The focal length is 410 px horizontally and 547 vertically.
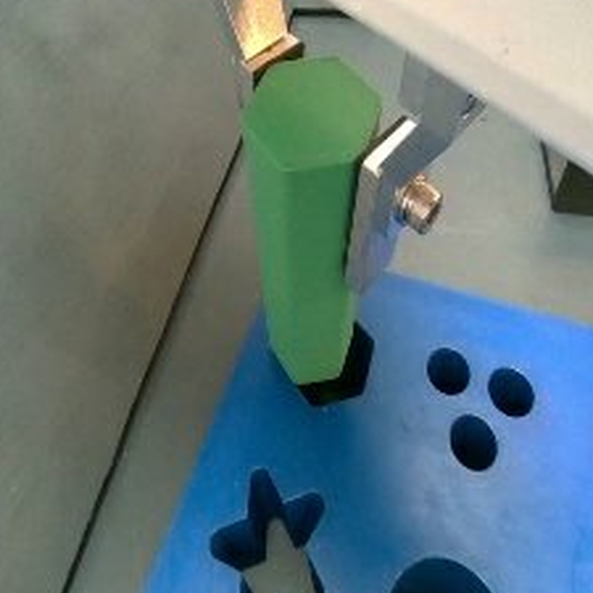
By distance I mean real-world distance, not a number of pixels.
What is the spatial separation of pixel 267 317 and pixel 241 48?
0.271ft

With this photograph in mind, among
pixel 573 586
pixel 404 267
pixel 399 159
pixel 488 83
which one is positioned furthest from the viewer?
pixel 404 267

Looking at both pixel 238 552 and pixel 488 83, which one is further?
pixel 238 552

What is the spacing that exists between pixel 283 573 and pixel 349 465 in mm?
62

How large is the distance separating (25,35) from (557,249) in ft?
1.18

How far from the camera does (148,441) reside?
0.783ft

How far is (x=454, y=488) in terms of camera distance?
0.530 feet

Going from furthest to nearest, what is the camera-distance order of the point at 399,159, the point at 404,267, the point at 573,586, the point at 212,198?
the point at 212,198, the point at 404,267, the point at 573,586, the point at 399,159

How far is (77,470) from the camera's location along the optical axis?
0.703 ft

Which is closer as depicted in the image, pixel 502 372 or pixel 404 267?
pixel 502 372

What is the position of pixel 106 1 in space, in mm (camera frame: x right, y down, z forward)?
(-139, -162, 297)

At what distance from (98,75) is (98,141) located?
39 mm

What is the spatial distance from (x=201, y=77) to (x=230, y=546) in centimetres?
28.4

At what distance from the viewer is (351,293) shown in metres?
0.15

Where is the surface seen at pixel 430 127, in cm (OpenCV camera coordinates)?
(3.3, -3.1, 10.1)

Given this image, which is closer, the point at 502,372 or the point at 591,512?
the point at 591,512

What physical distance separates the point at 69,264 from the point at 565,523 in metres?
0.26

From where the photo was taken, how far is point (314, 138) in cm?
11.4

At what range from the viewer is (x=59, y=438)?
0.21 metres

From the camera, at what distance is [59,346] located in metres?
0.22

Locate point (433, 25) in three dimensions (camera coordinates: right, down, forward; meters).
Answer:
(0.024, -0.035, 0.072)

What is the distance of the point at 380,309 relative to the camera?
0.21m

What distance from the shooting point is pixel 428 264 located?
0.28m
